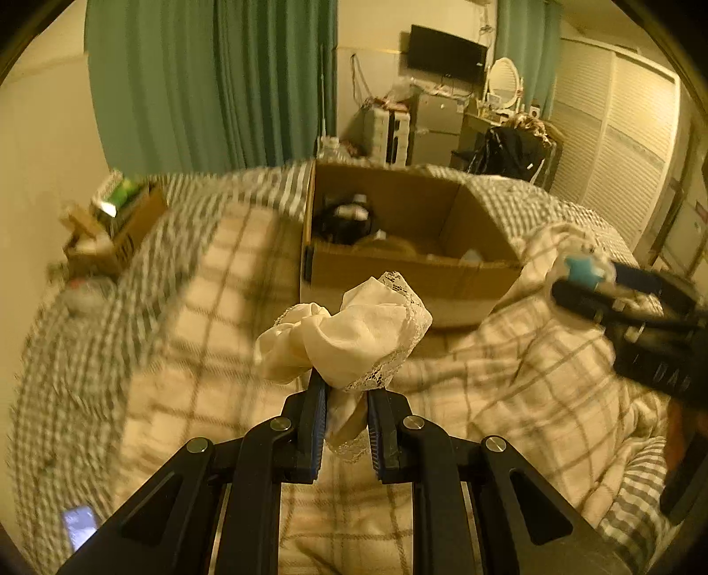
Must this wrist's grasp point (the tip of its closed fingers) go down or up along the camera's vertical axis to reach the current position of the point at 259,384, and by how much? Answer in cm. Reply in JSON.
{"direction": "down", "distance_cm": 3.6}

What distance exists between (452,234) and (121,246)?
21.27 inches

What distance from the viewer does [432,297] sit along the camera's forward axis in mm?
245

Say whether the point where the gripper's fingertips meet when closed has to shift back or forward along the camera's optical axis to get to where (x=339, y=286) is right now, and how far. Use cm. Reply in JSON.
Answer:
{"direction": "forward", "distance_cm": 9.8}

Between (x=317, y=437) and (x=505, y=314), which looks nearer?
(x=317, y=437)

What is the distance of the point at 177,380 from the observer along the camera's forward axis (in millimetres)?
189

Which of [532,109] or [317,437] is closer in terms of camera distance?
[317,437]

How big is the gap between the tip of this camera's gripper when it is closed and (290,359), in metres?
0.034

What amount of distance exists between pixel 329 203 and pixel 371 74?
218.0 centimetres

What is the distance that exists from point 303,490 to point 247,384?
103 mm

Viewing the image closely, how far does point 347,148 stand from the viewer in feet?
5.945

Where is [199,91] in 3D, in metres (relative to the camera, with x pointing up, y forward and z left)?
(1.342, 1.156, 0.916)

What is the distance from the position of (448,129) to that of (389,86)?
608mm

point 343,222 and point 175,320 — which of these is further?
point 343,222

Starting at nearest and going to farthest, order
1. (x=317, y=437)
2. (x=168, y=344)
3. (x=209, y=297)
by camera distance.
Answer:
(x=317, y=437), (x=168, y=344), (x=209, y=297)

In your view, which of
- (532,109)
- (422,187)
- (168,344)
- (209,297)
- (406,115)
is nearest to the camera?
(168,344)

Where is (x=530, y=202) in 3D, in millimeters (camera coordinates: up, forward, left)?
(202, 429, -377)

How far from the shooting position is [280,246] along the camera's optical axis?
31.7cm

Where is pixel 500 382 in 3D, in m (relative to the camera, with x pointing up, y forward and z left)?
(-0.086, 0.251, -0.169)

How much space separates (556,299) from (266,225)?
312 millimetres

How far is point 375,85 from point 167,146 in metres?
1.673

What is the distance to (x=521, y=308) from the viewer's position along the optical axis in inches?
12.06

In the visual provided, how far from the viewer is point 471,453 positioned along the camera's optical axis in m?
0.065

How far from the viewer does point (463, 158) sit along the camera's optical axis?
1.418 meters

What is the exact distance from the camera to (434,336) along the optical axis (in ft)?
0.985

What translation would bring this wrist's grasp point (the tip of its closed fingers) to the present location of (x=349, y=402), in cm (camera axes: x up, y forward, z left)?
(-0.3, -3.3, -0.2)

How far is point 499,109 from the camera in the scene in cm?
166.2
